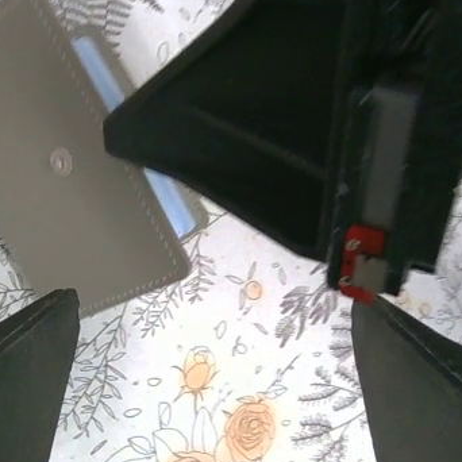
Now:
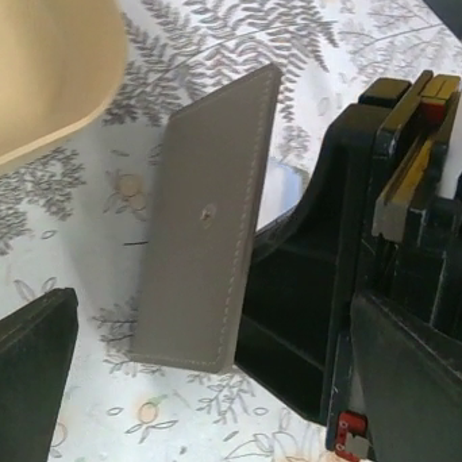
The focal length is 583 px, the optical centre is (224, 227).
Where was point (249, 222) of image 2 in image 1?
moved
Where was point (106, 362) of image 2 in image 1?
out of view
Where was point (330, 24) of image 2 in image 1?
out of view
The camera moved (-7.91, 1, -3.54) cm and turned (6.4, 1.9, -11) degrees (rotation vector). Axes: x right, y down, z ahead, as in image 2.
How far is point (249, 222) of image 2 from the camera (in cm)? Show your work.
Same point in image 1: it moved, so can't triangulate
Depth by eye: about 18.1 cm
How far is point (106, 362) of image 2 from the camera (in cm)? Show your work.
Same point in image 1: out of view, so can't triangulate
Depth by eye: about 22.8 cm
